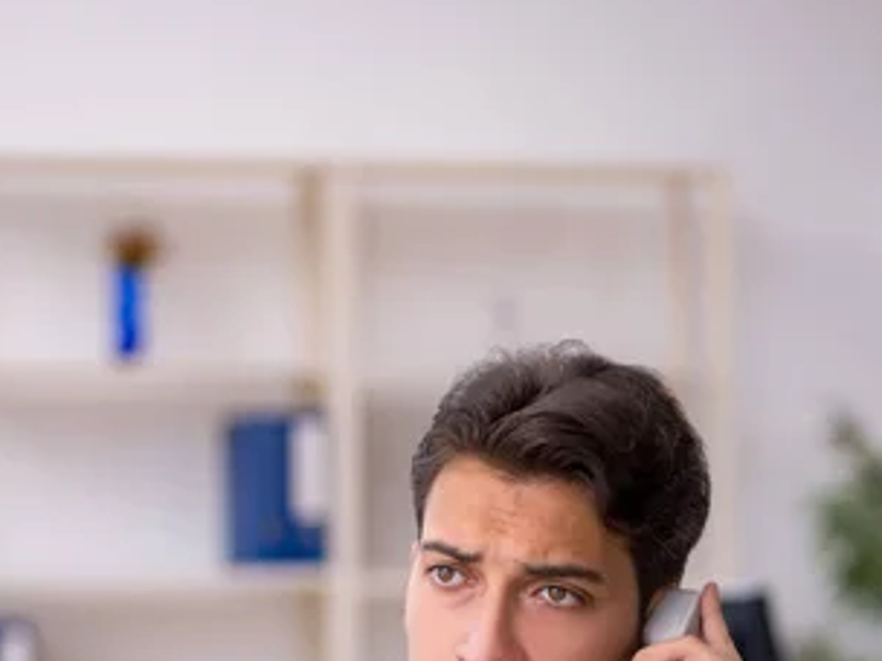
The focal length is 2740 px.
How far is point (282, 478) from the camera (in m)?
5.84
